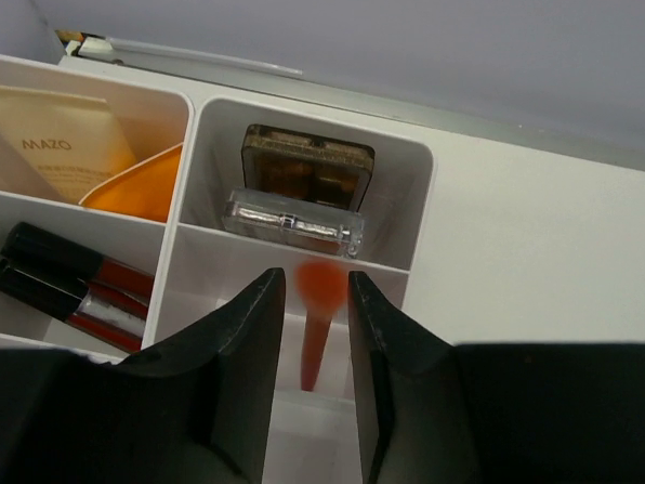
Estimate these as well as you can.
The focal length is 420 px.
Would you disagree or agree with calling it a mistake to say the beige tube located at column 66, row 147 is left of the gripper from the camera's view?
disagree

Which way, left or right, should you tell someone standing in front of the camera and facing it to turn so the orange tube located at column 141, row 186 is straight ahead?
right

